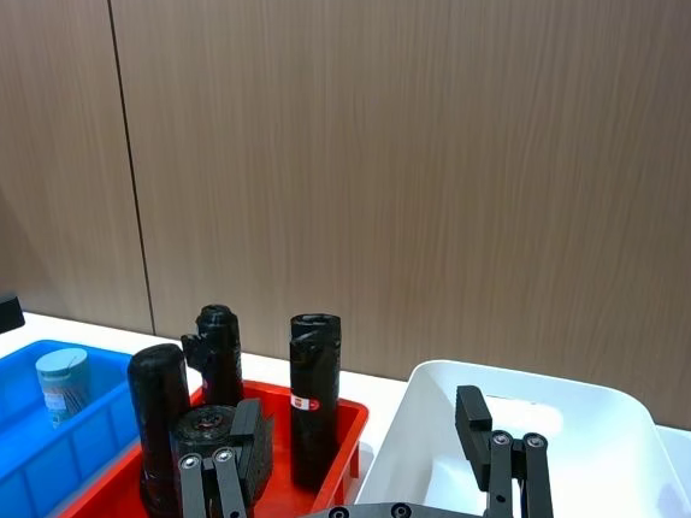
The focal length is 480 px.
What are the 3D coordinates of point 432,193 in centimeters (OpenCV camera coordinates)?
(10.1, -7.6, 54.7)

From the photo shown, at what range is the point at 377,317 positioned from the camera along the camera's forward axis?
2.027ft

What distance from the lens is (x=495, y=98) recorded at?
0.494m

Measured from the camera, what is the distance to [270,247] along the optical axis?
637 mm

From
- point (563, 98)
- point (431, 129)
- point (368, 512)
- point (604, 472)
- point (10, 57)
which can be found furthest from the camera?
point (10, 57)

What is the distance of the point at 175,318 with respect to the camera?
2.370ft

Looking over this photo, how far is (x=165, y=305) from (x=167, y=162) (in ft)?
0.713

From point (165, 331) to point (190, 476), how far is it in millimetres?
653

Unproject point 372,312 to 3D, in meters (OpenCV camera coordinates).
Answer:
(0.035, 0.070, 0.618)

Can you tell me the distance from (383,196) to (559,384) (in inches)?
10.96

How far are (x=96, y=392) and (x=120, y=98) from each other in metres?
0.385

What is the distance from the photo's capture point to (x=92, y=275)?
748mm

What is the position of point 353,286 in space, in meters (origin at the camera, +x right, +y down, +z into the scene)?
(0.010, 0.035, 0.615)

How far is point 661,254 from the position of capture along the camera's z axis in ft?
1.593

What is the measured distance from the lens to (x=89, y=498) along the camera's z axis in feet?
1.149

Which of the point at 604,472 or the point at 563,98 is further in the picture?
the point at 563,98

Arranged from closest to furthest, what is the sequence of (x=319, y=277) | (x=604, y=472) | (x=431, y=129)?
(x=604, y=472)
(x=431, y=129)
(x=319, y=277)

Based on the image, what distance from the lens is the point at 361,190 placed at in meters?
0.574

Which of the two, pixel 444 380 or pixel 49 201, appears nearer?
pixel 444 380

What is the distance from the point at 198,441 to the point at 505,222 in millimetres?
396

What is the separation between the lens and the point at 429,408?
0.456 m

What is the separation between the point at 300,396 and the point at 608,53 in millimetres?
435

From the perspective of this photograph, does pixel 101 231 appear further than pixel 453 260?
Yes
